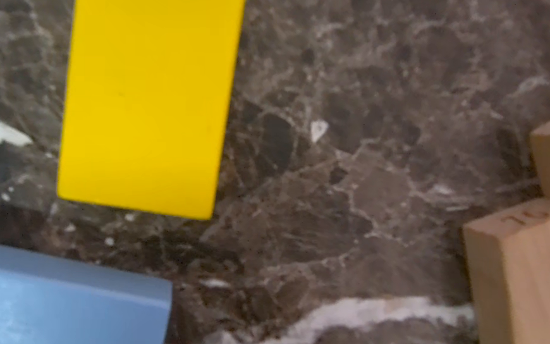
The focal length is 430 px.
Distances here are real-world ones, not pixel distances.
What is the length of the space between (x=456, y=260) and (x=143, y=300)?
8.2 cm

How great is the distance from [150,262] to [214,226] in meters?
0.017

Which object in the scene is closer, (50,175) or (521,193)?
(50,175)

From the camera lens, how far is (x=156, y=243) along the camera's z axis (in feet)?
0.319

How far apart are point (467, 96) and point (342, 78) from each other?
0.109 feet

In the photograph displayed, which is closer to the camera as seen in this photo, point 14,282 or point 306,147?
point 14,282

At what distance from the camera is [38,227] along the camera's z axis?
0.299 ft

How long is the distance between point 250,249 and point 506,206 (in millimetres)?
70

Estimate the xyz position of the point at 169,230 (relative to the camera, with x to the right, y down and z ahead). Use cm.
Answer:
(-2.5, 1.3, 9.8)

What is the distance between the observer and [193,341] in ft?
0.332

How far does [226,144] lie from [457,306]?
0.076 meters

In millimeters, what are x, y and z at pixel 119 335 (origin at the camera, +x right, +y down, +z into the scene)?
(-32, 31, 83)

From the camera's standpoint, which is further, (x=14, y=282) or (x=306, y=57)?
(x=306, y=57)

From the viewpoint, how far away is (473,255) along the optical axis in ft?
0.372

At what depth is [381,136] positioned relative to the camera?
108mm

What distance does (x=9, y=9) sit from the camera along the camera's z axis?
8.7 cm

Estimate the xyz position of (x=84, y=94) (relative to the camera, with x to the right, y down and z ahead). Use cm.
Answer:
(-3.5, -1.3, 7.7)

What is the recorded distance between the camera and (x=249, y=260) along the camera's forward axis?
0.337 ft

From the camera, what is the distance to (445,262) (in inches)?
4.56

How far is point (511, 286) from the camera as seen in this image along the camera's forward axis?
0.104m

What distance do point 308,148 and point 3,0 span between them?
7.1 cm
